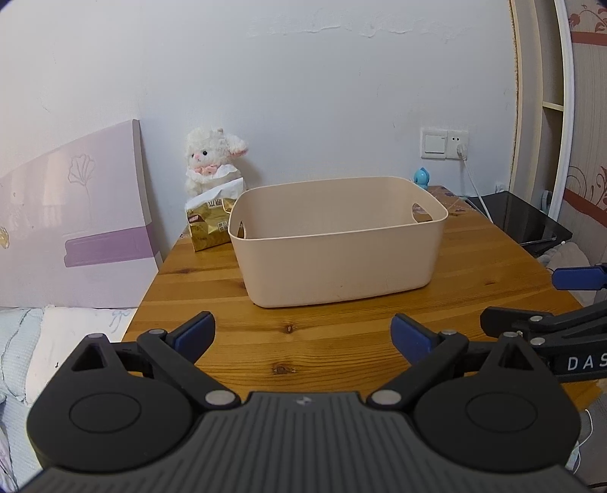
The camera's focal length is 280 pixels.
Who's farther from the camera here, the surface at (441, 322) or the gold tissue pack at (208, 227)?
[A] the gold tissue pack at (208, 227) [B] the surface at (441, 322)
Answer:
A
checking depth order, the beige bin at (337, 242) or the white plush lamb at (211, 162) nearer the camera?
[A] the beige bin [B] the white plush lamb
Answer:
A
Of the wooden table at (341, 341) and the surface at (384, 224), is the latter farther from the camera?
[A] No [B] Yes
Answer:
B
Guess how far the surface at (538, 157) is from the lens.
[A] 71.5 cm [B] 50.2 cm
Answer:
A
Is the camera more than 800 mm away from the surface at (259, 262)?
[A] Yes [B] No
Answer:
B
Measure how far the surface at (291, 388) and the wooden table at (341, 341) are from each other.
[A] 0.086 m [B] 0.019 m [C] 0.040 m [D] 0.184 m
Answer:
A
